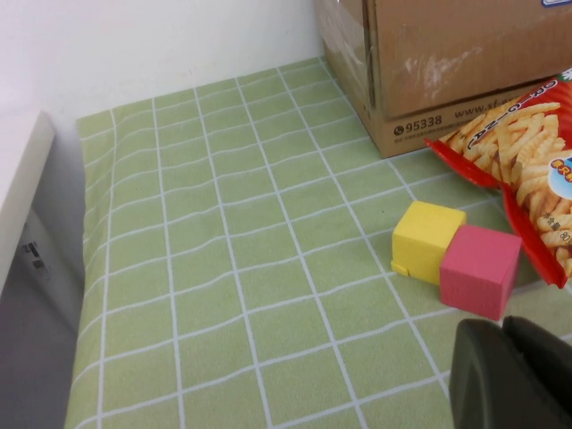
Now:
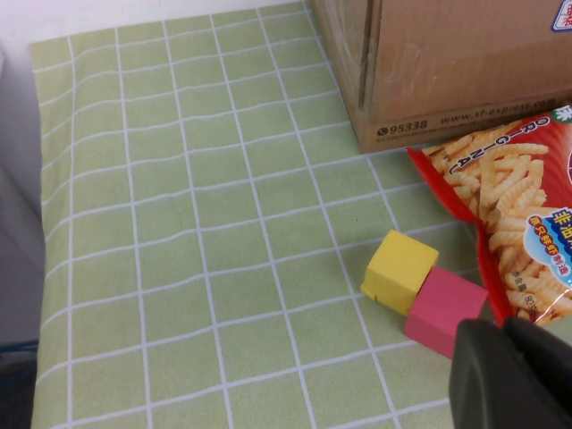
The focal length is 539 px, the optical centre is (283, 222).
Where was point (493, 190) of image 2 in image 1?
[511, 148]
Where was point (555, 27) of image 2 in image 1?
[545, 2]
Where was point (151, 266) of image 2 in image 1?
[182, 271]
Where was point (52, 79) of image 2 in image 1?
[96, 143]
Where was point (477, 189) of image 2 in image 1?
[496, 152]
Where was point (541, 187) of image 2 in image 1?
[558, 135]
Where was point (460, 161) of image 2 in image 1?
[476, 135]
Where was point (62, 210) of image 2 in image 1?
[100, 238]
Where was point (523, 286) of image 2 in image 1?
[556, 225]
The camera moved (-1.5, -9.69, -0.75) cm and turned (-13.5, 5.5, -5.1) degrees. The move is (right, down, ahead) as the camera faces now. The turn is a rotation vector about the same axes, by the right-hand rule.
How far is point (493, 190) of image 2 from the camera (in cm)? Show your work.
In image 1: (511, 148)
Lens distortion: small
Without the rotation = (511, 148) rotated by (13.5, -5.5, 5.1) degrees = (475, 37)
Disparity in y = 37 - 190 = -153 px
Pixels from centre = 37 - 222 = -185 px
Depth = (focal length * move down - pixels from centre * move ahead) / disparity = (539 * (-9.69) - (-185) * (-0.75)) / (-153) = (-5222.91 - 138.75) / (-153) = -5361.66 / (-153) = 35.0 cm
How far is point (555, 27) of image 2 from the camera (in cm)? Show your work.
In image 1: (545, 2)
Lens distortion: small
Without the rotation = (545, 2) rotated by (13.5, -5.5, 5.1) degrees = (538, -124)
Disparity in y = -124 - 27 = -151 px
Pixels from centre = -124 - 222 = -346 px
Depth = (focal length * move down - pixels from centre * move ahead) / disparity = (539 * (-9.69) - (-346) * (-0.75)) / (-151) = (-5222.91 - 259.5) / (-151) = -5482.41 / (-151) = 36.3 cm
